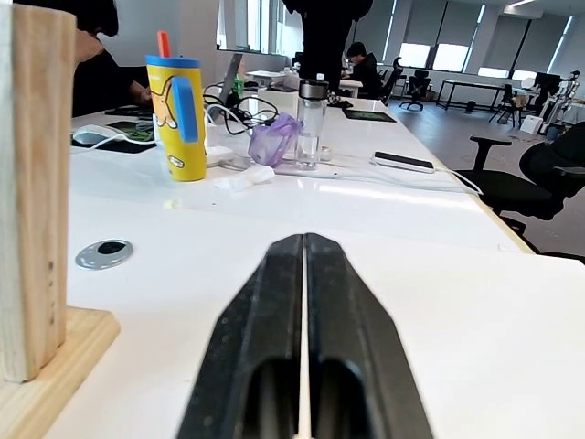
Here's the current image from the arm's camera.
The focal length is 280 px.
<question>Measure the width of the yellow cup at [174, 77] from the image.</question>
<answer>About 7.4 centimetres, judging by the image.</answer>
